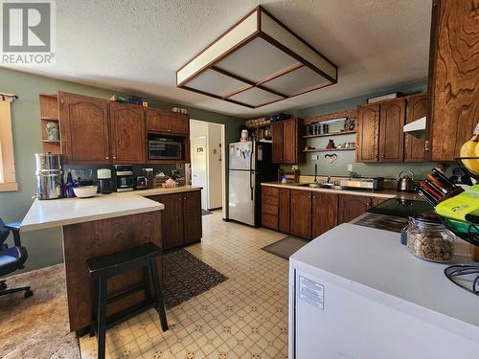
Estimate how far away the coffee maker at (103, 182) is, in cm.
267.2
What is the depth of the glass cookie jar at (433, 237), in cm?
78.2
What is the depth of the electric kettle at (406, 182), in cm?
271.5
